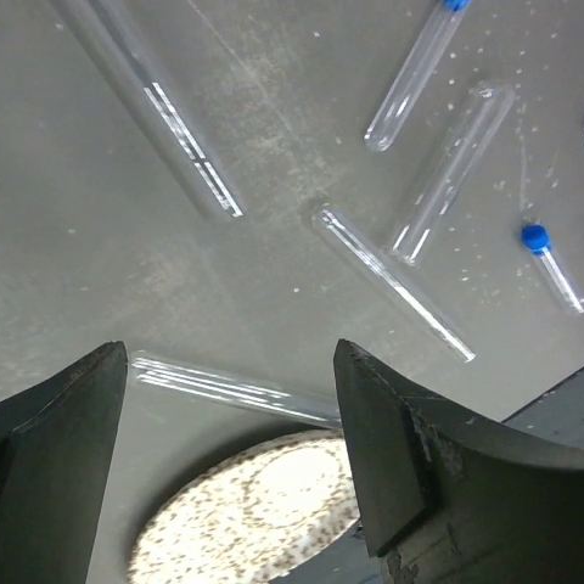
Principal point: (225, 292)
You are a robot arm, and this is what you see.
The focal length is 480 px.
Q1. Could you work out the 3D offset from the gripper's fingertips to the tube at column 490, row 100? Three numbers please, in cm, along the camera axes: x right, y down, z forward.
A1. (13.8, -11.9, 9.6)

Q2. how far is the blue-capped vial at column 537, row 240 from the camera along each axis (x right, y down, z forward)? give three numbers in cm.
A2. (18.3, -3.1, 27.6)

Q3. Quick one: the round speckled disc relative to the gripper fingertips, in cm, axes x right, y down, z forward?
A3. (2.5, 12.0, 15.4)

